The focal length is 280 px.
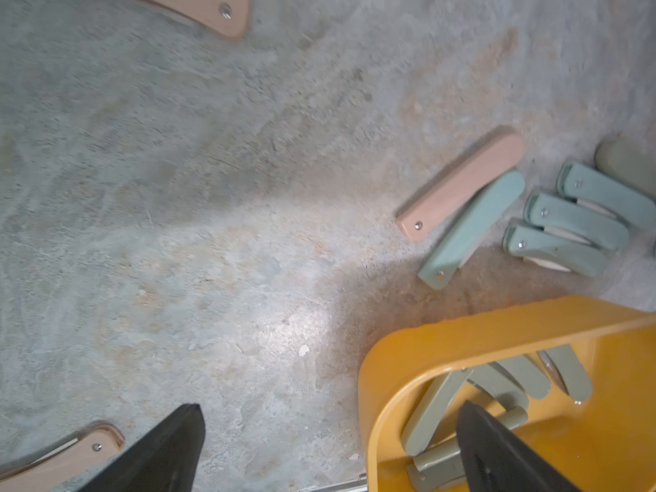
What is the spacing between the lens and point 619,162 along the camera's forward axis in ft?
0.657

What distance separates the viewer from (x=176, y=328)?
0.594 feet

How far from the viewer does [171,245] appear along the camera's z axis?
172 millimetres

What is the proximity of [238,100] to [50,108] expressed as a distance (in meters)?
0.095

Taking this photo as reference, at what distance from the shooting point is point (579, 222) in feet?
0.675

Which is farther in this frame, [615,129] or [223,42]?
[615,129]

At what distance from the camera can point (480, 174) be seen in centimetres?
18.5

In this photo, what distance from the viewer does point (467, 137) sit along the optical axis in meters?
0.188

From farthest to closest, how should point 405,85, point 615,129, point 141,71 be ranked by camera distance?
point 615,129, point 405,85, point 141,71

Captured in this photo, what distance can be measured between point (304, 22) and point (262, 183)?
87 mm

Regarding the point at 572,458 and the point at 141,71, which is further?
the point at 572,458

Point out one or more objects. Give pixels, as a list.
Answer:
- yellow box (417, 340)

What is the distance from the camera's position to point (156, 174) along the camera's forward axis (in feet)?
0.535

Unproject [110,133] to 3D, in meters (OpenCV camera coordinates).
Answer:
(-0.119, -0.057, 0.155)

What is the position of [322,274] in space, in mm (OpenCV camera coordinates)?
(-4, 20, 192)

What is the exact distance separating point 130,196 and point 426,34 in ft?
0.651

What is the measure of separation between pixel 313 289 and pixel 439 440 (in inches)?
6.73

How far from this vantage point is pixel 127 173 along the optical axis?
16.0cm
